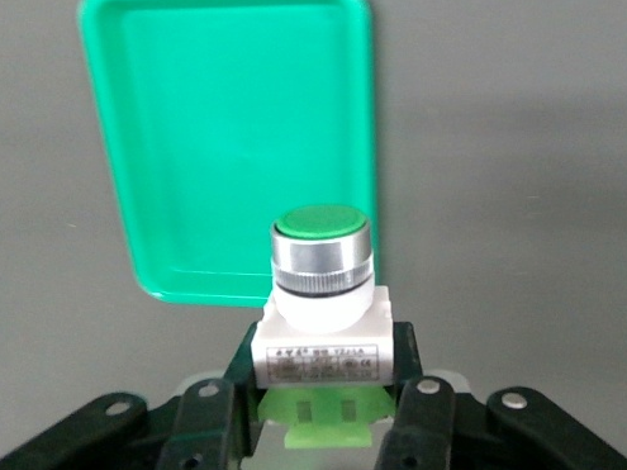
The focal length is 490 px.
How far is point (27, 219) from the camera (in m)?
0.562
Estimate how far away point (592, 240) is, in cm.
49.1
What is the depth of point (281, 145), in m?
0.491
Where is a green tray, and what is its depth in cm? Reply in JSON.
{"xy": [234, 85], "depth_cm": 47.5}
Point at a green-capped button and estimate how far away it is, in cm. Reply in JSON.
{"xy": [316, 223], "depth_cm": 14.2}
